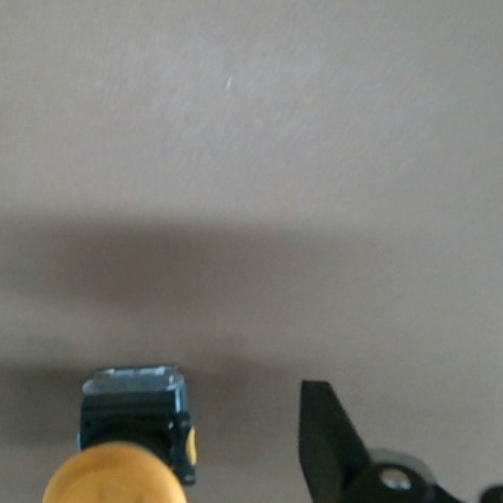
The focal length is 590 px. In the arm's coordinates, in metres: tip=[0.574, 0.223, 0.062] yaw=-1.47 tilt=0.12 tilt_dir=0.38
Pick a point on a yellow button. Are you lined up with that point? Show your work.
Yellow button: at (123, 484)
Spot straight below the gripper: (150, 337)
Offset right in the picture ≈ -0.003 m
Offset up in the picture ≈ -0.018 m
Picture right, in the arm's axes = (cos(yaw), sin(yaw)) = (cos(-1.47), sin(-1.47)) = (0.101, -0.995)
Picture up, in the arm's axes = (-sin(yaw), cos(yaw)) = (0.995, 0.101)
Move = offset right * picture right + offset up * picture up = -0.003 * (0.101, -0.995) + (-0.018) * (0.995, 0.101) = (-0.018, 0.001) m
Goal = tip + move = (0.574, 0.223) + (-0.018, 0.001) = (0.556, 0.224) m
Distance to move = sqrt((-0.018)^2 + 0.001^2) = 0.018 m
Lined up (within 0.02 m)? 0.018 < 0.02, so yes
